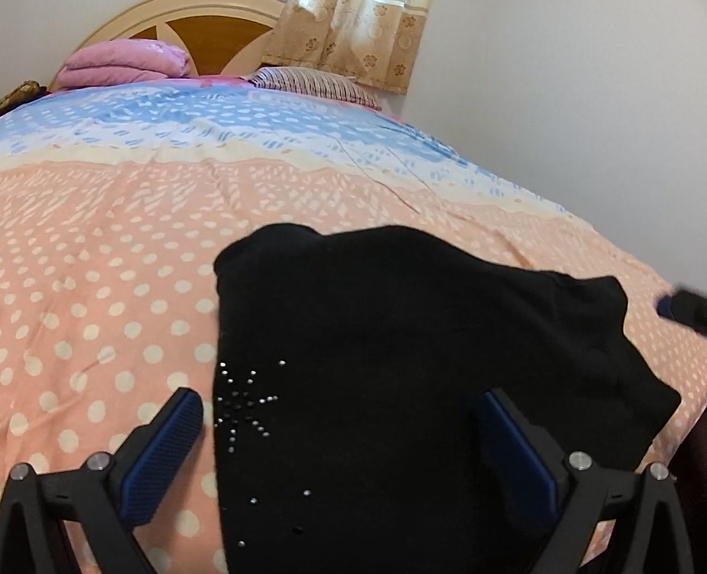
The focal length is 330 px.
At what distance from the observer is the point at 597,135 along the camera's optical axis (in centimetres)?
104.2

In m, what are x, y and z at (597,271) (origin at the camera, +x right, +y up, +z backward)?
(0.322, 0.023, -0.350)

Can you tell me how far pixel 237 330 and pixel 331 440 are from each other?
0.175ft

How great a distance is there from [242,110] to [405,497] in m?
0.768

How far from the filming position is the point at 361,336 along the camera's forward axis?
4.49 inches

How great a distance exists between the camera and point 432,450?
10.2cm

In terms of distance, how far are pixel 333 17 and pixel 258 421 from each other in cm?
187.5

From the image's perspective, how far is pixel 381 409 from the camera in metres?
0.107

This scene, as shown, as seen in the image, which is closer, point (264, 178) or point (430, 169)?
point (264, 178)

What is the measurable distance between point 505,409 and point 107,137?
550mm

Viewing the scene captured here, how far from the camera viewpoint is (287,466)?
0.094m

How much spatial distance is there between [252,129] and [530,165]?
57.18 inches

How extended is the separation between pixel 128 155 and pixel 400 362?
1.319 feet

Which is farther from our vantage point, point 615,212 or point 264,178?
point 615,212

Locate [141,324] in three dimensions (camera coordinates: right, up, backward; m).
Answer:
(-0.105, -0.018, -0.139)

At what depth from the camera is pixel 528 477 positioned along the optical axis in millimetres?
69

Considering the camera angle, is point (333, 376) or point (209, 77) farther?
point (209, 77)

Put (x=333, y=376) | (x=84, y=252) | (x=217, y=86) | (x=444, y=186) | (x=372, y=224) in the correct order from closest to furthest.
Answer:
(x=333, y=376)
(x=84, y=252)
(x=372, y=224)
(x=444, y=186)
(x=217, y=86)

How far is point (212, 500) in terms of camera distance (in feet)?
0.291

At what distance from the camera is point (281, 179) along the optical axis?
33.0 centimetres

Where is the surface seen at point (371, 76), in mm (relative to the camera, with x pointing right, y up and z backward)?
(111, 1184, -1586)

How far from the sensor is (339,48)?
4.652 ft

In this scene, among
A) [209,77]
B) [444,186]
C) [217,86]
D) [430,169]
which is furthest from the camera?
[209,77]
